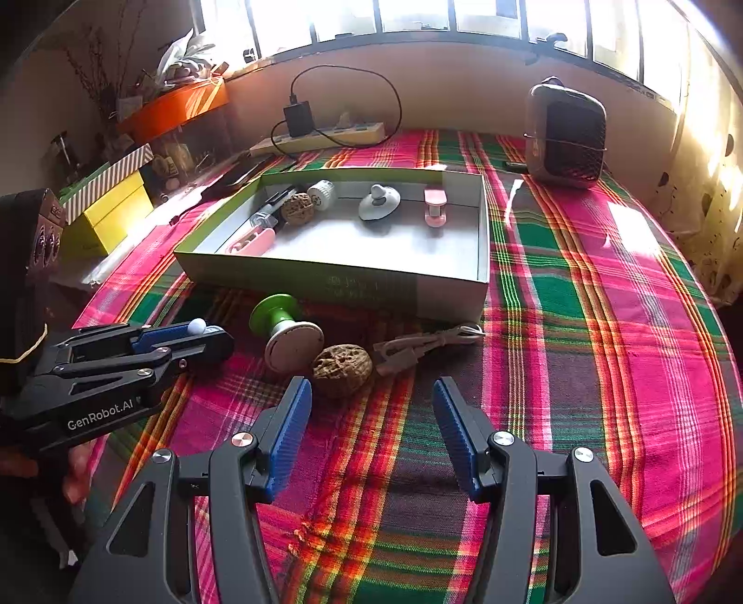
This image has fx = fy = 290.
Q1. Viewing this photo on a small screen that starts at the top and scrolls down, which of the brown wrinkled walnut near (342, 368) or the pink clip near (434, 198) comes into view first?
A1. the pink clip

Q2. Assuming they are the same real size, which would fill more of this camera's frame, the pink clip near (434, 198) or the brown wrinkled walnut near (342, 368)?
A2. the brown wrinkled walnut

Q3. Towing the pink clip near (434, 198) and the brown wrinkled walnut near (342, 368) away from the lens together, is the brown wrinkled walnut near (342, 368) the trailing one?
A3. yes

